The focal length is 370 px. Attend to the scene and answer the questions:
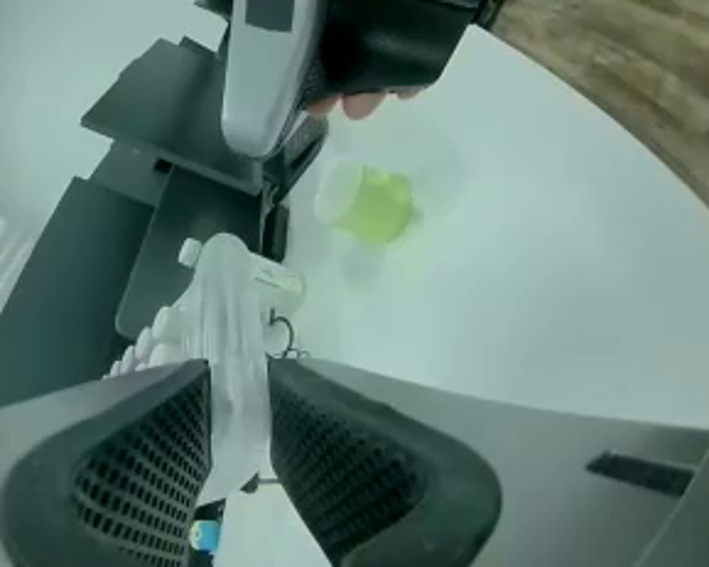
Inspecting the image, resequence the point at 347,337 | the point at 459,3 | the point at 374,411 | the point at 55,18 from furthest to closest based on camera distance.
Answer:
the point at 55,18
the point at 347,337
the point at 459,3
the point at 374,411

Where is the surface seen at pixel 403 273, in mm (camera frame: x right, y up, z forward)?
(56, 11, 445)

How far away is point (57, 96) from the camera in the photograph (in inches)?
72.81

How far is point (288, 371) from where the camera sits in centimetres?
11.1

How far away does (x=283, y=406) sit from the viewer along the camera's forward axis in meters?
0.111

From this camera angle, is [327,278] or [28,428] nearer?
[28,428]

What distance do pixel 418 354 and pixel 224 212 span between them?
0.527 meters

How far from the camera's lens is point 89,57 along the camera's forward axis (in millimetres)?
1720

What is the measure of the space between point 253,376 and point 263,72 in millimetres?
112

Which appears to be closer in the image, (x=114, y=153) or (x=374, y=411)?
(x=374, y=411)

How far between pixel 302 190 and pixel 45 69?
254.5cm

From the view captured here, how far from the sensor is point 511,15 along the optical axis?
1.385m

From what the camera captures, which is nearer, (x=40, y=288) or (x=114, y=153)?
(x=40, y=288)

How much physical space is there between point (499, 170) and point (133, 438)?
1.264 feet

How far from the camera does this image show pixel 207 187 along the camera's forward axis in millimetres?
740

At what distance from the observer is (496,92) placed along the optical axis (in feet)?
1.289

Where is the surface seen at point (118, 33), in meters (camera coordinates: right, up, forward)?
(-1.452, 1.584, 1.667)

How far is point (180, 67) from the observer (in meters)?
0.691

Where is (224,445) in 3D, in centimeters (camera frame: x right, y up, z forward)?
(-3.9, -5.5, 11.8)

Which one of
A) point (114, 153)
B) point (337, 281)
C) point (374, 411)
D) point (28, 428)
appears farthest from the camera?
point (114, 153)

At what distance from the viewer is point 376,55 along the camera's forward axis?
0.498 ft

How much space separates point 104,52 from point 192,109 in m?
2.071

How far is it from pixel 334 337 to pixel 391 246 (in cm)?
13.9
